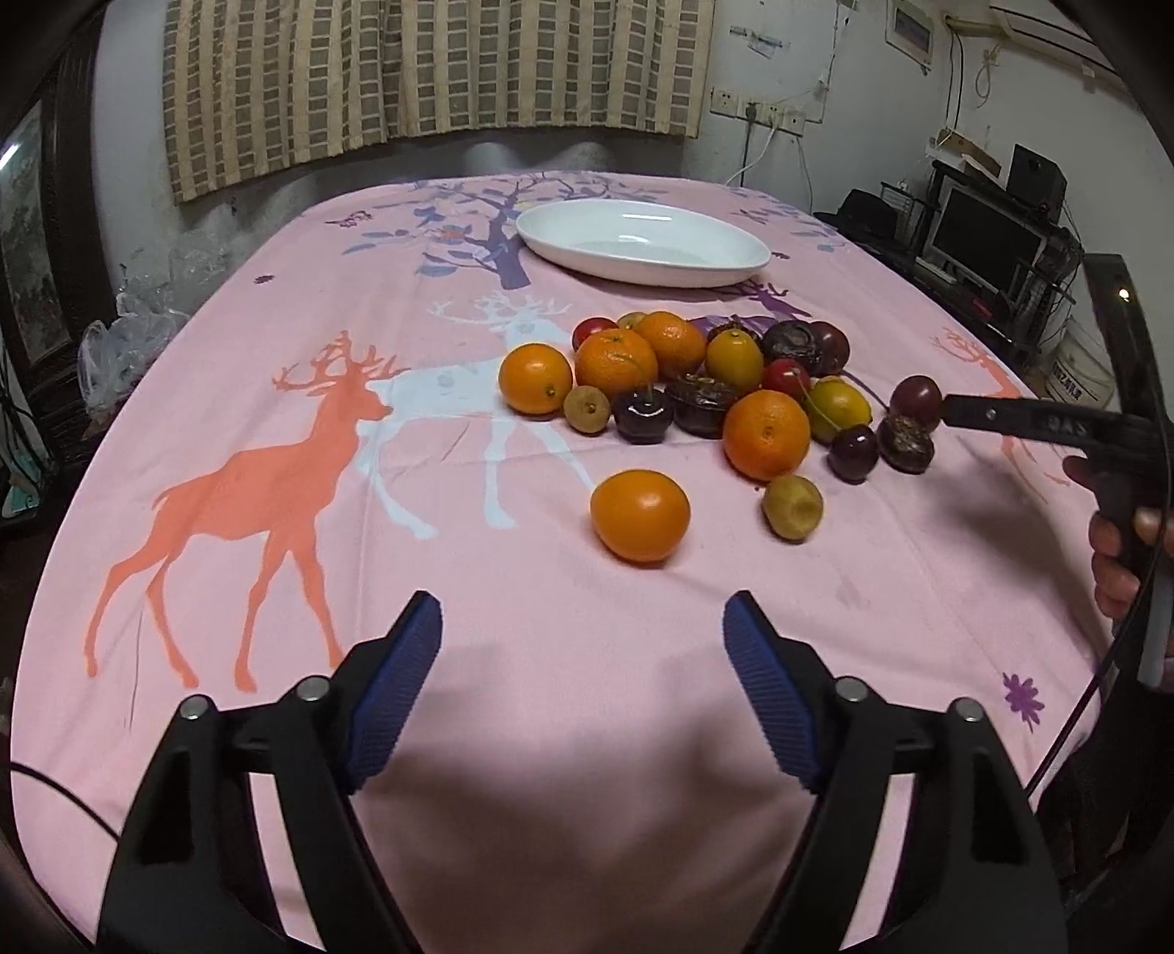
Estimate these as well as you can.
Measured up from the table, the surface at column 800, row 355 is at 20 mm.
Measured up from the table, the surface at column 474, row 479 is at 0 mm.
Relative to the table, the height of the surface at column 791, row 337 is 24 mm.
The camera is 149 mm above the table.
